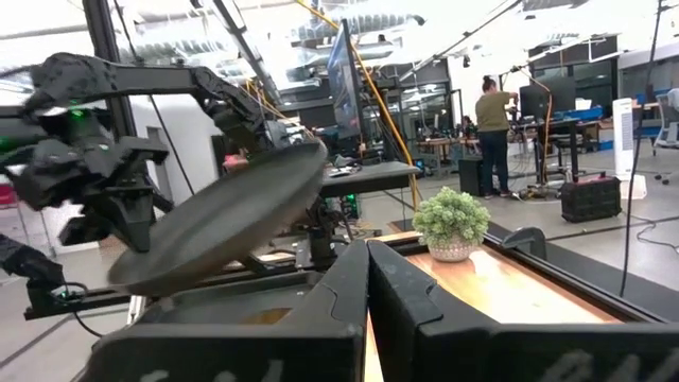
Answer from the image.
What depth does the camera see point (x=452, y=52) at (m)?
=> 5.56 metres.
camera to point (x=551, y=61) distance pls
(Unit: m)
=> 5.50 metres.
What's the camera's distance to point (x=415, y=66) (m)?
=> 5.60 metres.
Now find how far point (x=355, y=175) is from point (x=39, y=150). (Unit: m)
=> 1.00 metres.
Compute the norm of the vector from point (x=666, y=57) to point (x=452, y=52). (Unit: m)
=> 3.24 metres.
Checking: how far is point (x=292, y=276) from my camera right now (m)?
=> 0.71 metres.
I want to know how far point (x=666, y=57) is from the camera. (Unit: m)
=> 5.30 metres.
